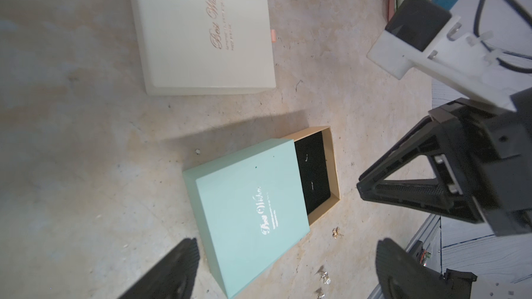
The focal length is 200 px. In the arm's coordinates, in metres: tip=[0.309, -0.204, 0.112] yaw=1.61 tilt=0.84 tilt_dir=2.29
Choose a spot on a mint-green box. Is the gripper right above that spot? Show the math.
Mint-green box: at (246, 194)
Going straight down, the gripper lands at: (224, 209)
Offset right in the picture ≈ 0.017 m
Offset up in the picture ≈ 0.007 m
Picture right, in the arm's axes = (cos(yaw), sin(yaw)) = (cos(1.61), sin(1.61)) = (-0.039, 0.999)
Picture up, in the arm's axes = (-sin(yaw), cos(yaw)) = (-0.999, -0.039)
Move = offset right · picture right + offset up · picture up = 0.017 · (-0.039, 0.999) + 0.007 · (-0.999, -0.039) = (-0.008, 0.017) m
Goal = tip + move = (0.309, -0.204) + (-0.008, 0.017) = (0.301, -0.187) m
Length of the move = √((-0.008)² + 0.017²) = 0.019 m
Lined up (within 0.02 m)? 0.019 < 0.02, so yes
